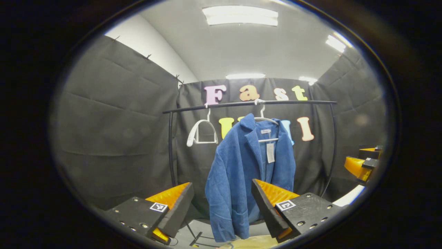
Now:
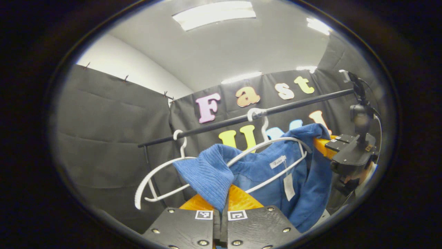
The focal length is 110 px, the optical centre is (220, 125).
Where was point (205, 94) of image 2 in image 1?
[213, 84]
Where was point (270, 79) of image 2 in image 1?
[272, 82]
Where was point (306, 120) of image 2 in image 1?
[294, 122]
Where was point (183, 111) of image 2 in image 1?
[191, 94]
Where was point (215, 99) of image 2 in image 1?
[221, 90]
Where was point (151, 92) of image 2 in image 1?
[166, 73]
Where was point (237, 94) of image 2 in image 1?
[240, 89]
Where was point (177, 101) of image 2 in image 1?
[187, 85]
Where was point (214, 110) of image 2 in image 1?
[219, 98]
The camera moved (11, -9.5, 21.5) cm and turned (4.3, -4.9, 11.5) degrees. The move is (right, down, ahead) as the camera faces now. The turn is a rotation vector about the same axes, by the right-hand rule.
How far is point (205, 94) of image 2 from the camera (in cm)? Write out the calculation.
Match in image 1: (213, 84)
Lens distortion: too large to triangulate
Depth by eye: about 137.9 cm
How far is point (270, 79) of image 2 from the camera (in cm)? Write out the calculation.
Match in image 1: (272, 82)
Lens distortion: too large to triangulate
Depth by eye: about 113.1 cm
